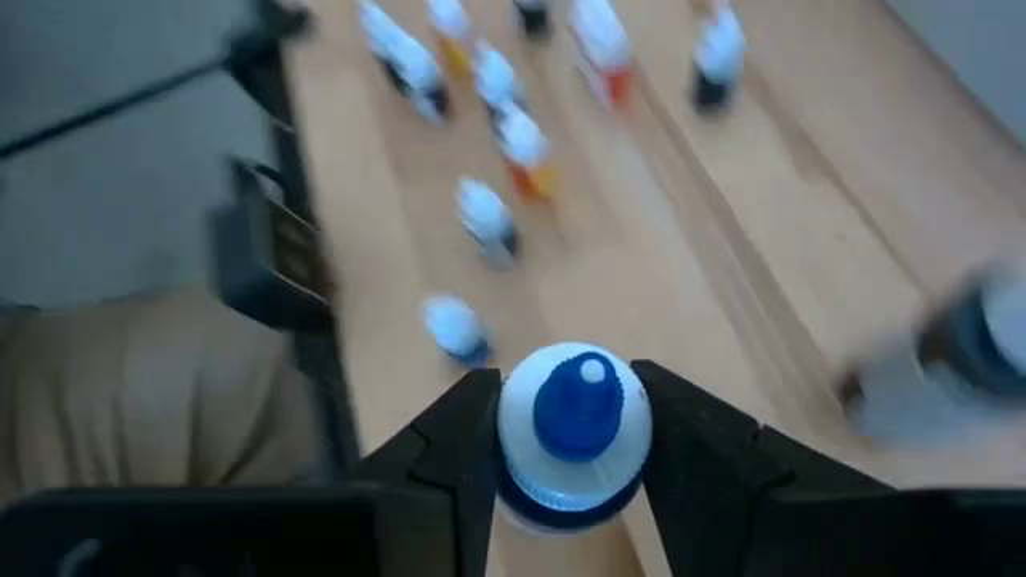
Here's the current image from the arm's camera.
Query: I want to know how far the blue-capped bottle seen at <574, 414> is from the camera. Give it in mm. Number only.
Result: 79
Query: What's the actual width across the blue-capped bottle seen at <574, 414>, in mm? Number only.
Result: 26
